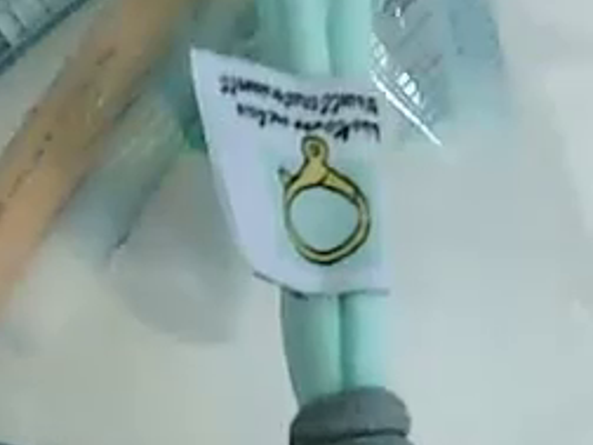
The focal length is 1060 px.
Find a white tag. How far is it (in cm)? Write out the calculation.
Location: (292, 142)
Opposite edges: (286, 73), (292, 287)
Apparent size = sqrt((292 - 286)**2 + (287 - 73)**2) = 214 px
True size ~ 2.9 cm
Depth = focal length * true size / apparent size = 1060 * 2.9 / 214 = 14.4 cm
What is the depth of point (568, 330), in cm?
25.4
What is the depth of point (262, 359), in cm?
25.0
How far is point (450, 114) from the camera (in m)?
0.239
